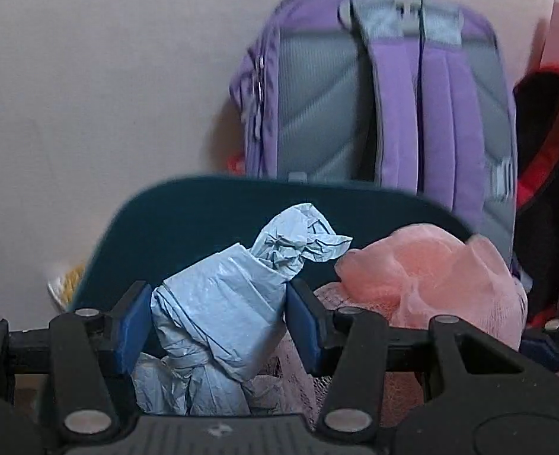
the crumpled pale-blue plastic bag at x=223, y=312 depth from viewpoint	14.6 cm
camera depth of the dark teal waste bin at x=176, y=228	29.4 cm
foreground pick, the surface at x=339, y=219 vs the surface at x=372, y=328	The surface at x=372, y=328
